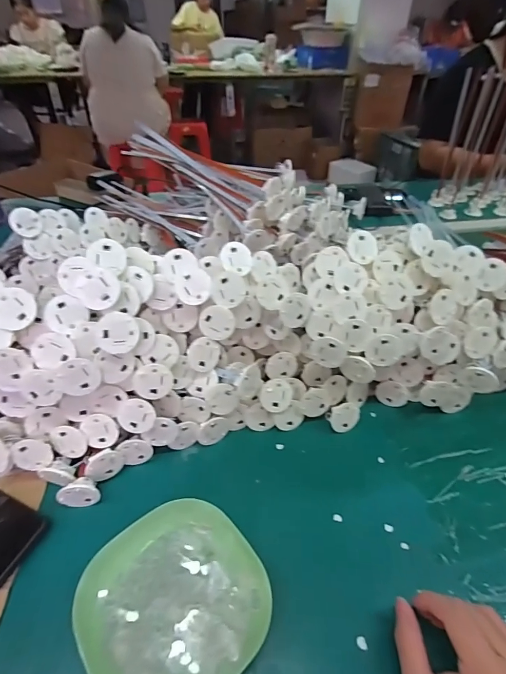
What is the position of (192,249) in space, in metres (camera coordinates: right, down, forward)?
(-0.089, -0.129, 0.552)

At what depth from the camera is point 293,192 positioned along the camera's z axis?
0.630 meters

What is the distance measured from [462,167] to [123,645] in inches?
48.57

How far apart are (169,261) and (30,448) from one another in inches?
9.31

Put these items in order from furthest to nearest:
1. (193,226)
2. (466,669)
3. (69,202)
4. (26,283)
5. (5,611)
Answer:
(69,202)
(193,226)
(26,283)
(5,611)
(466,669)

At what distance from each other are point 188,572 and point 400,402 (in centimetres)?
30.9

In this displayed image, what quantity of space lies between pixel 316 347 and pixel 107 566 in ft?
0.945

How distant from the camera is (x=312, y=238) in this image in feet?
1.990

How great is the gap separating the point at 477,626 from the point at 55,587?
35.4 centimetres

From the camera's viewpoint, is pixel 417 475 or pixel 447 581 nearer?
pixel 447 581

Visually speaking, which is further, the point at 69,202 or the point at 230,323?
the point at 69,202

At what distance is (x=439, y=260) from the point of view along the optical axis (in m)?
0.414

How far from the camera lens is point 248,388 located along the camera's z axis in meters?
0.410

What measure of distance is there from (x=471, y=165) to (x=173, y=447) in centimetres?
108.7

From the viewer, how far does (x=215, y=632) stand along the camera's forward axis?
307 mm

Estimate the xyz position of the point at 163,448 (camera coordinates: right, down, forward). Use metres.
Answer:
(-0.101, 0.126, 0.426)

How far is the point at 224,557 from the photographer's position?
34.5 cm

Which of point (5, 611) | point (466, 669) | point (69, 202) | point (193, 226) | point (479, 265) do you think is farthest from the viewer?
point (69, 202)

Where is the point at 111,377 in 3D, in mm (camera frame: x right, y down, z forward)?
(-139, 40, 369)

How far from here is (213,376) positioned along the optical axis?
42.6 cm

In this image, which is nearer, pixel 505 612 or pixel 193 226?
pixel 505 612

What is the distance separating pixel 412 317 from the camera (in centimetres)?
44.2

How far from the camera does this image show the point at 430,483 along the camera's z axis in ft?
1.358
